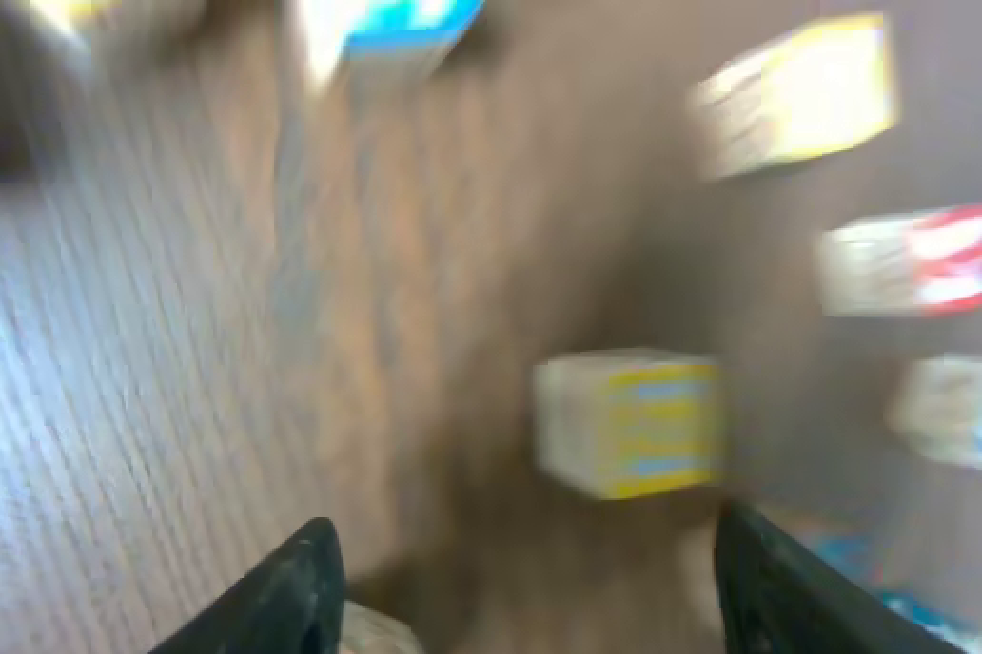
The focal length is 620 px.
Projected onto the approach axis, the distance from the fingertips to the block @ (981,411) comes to 10.4 cm.
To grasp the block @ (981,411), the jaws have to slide right.
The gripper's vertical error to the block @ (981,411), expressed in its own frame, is 3.5 cm down.
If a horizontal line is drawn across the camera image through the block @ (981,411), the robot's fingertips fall below it.
